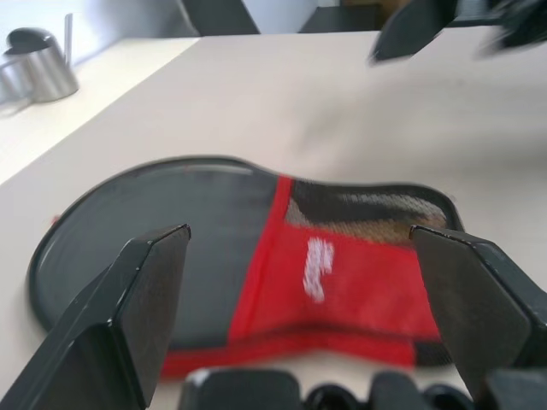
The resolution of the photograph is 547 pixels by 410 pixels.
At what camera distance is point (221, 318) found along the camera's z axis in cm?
21.1

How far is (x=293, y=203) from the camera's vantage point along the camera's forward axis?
0.282 meters

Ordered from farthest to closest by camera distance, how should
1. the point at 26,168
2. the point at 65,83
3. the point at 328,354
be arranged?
the point at 65,83, the point at 26,168, the point at 328,354

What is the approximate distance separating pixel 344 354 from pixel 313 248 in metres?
0.075

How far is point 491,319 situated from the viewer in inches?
2.63

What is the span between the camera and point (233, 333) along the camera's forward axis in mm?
203

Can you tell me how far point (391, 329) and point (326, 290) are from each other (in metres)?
0.044

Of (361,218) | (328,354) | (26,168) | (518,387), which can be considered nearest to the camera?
(518,387)

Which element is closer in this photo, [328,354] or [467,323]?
[467,323]

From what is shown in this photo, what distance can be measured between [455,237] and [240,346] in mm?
151

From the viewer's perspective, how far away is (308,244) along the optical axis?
243mm

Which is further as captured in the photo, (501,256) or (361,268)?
(361,268)

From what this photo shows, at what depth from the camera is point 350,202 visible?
0.893 feet

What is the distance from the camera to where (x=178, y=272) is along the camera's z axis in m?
0.091

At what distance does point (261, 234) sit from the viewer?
262 millimetres

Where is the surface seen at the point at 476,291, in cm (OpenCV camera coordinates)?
(4.4, 1.9, 7.2)

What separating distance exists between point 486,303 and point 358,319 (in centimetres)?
13.4

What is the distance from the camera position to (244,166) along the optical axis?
0.333 m

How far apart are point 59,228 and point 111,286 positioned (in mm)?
279

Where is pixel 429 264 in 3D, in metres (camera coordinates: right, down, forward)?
(0.044, 0.017, 0.093)

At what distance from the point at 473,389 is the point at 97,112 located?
60.4 centimetres

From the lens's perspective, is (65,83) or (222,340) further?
(65,83)

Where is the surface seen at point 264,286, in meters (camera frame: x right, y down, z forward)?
(-0.005, 0.055, 0.224)
